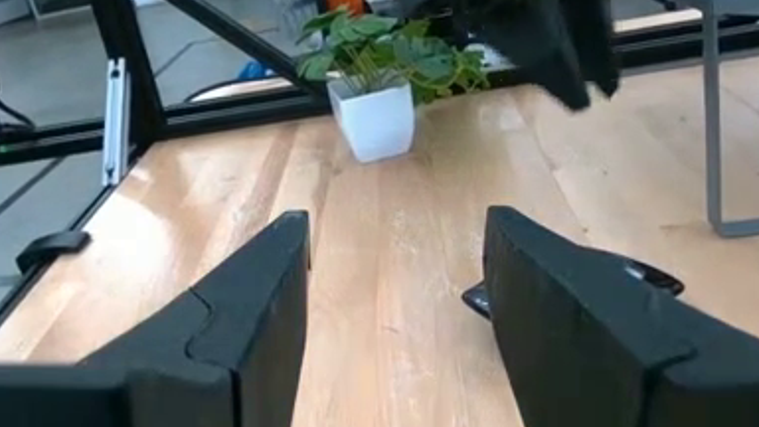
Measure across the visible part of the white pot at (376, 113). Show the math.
Real span ~ 6.6 cm
Opposite edges: (338, 120), (414, 120)
Apparent span = 414 - 338 = 76 px
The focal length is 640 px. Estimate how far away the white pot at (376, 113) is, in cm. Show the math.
Depth = focal length * real span / apparent span = 640 * 6.6 / 76 = 55.6 cm
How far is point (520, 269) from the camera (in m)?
0.087
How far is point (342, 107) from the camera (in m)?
0.555
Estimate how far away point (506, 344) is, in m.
0.093
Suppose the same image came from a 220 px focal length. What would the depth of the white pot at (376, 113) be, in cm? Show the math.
Depth = focal length * real span / apparent span = 220 * 6.6 / 76 = 19.1 cm
